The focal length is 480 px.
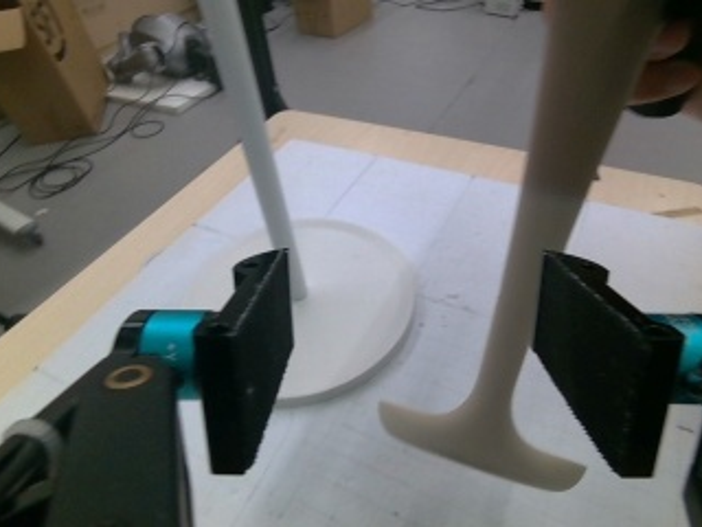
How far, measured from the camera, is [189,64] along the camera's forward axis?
2.245 m

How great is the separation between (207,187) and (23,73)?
1.737 meters

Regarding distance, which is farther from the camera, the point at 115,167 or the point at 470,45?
the point at 470,45

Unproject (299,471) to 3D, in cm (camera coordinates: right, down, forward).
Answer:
(-3.5, 14.1, 32.3)

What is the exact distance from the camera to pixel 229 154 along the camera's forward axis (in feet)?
2.153

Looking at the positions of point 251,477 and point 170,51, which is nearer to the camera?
point 251,477

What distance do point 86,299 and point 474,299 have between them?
37.0cm

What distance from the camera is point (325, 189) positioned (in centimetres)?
55.1

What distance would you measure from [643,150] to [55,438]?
1907 mm

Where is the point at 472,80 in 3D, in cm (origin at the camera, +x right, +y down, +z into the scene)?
(53.3, -80.1, 205.7)

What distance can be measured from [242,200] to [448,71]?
1.865 meters

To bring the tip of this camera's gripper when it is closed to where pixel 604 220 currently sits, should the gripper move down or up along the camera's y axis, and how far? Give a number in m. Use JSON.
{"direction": "up", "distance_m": 0.051}

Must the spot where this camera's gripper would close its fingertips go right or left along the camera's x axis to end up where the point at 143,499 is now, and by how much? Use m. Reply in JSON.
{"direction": "left", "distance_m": 0.035}

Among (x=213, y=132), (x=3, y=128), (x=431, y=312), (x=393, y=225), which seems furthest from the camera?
(x=3, y=128)

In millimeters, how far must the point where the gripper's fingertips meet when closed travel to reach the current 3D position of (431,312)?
303

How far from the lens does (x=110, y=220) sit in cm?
158.3

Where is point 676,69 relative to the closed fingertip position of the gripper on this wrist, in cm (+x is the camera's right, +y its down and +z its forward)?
(11.6, -8.5, 7.1)

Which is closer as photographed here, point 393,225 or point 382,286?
point 382,286

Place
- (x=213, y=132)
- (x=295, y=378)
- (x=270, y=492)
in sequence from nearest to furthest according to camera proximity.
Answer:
(x=270, y=492) → (x=295, y=378) → (x=213, y=132)

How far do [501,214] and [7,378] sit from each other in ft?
1.571

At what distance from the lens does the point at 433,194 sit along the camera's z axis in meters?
0.527

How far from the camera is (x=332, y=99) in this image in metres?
2.033

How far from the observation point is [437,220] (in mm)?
494

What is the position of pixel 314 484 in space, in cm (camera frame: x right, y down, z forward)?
(-2.4, 14.6, 31.6)

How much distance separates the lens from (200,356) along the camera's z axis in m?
0.074

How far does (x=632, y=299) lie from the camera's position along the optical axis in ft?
1.308

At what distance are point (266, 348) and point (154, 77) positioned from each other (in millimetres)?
2534
